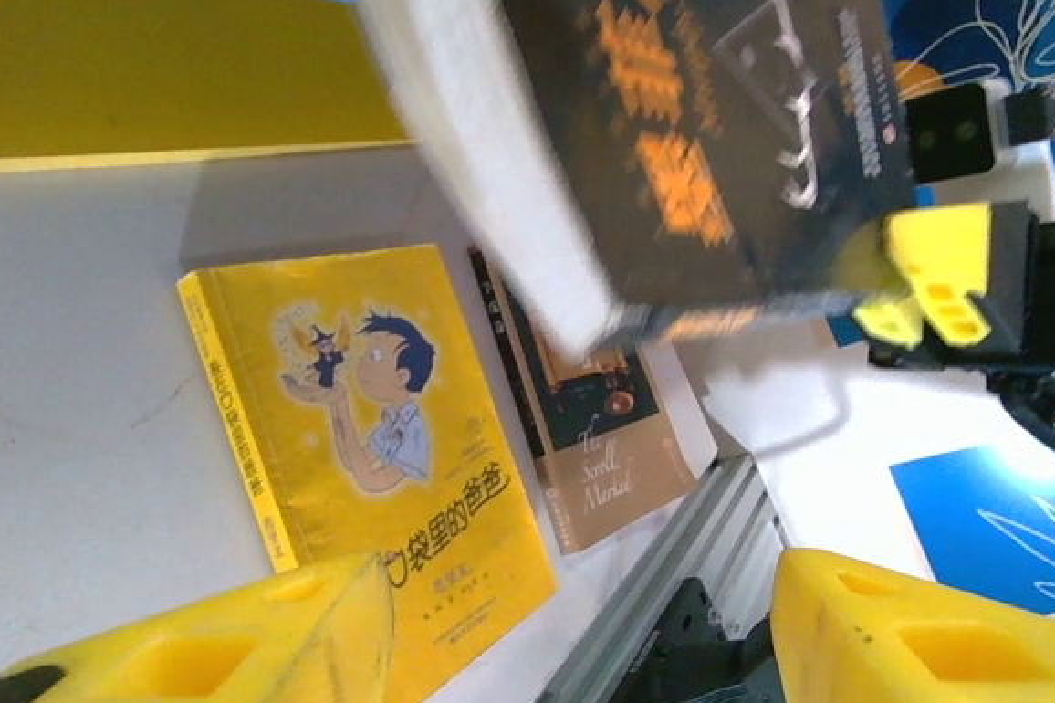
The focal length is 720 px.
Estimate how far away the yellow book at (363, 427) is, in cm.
33.7
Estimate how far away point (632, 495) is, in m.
0.506
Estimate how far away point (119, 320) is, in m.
0.281
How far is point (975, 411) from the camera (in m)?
0.641
